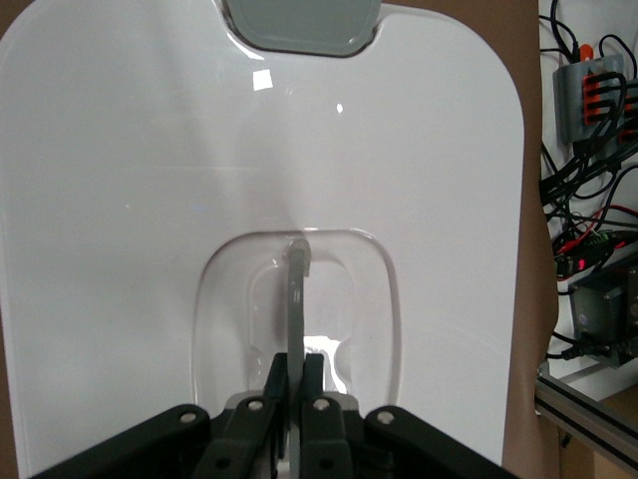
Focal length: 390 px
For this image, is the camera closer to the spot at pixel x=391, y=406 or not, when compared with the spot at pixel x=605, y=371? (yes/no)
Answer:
yes
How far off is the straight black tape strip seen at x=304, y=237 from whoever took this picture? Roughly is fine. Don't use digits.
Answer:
can't see any straight black tape strip
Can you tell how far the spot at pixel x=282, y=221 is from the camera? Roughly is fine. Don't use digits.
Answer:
sixteen centimetres
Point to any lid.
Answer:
x=130, y=200
